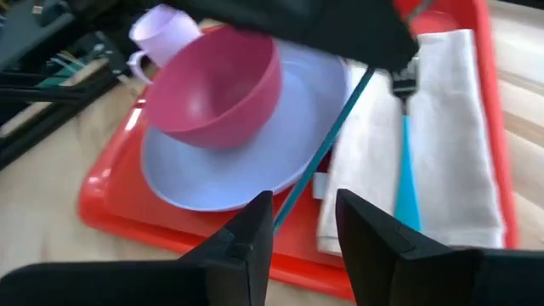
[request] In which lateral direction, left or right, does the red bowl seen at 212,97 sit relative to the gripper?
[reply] Going by the photo, left.
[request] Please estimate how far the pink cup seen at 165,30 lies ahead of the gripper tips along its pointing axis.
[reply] That'd be 0.305 meters.
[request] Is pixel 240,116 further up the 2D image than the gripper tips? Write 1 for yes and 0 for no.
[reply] 1.
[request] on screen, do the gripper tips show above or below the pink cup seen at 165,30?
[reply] In the picture, the gripper tips are below the pink cup seen at 165,30.
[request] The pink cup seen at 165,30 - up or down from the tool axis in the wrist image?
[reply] It has to go up to point at the pink cup seen at 165,30.
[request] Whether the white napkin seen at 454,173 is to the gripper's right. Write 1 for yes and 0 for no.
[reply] 1
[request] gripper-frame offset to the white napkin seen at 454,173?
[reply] The TCP reaches the white napkin seen at 454,173 after a tool-frame translation of 0.124 meters to the right, 0.032 meters down and 0.094 meters forward.
